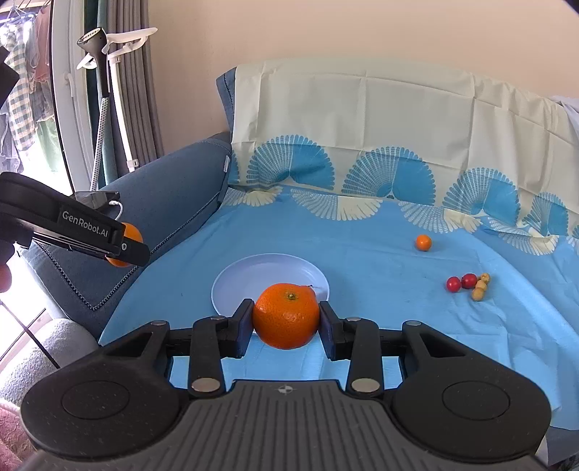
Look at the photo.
(1) Depth to the point at (x=373, y=247), please. Answer in cm.
Solution: 57.0
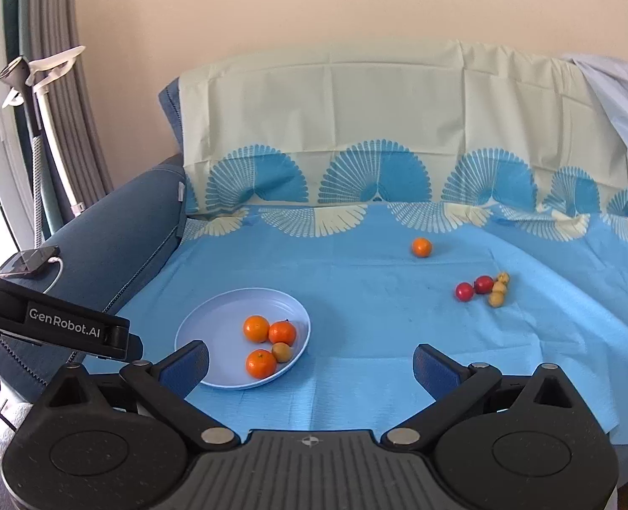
(2) Depth to the point at (x=293, y=359), please. Answer in cm.
Solution: 38.7
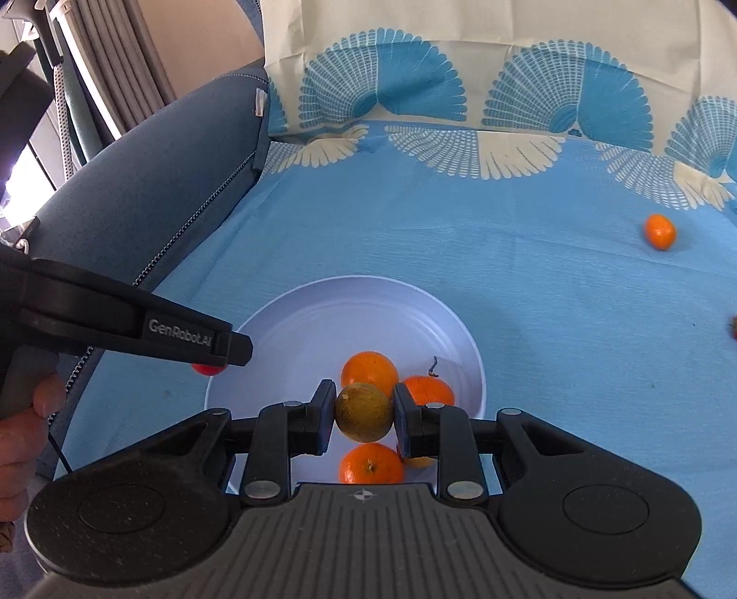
(3) Depth to the point at (x=126, y=426), please. Answer in cm.
Solution: 24.4
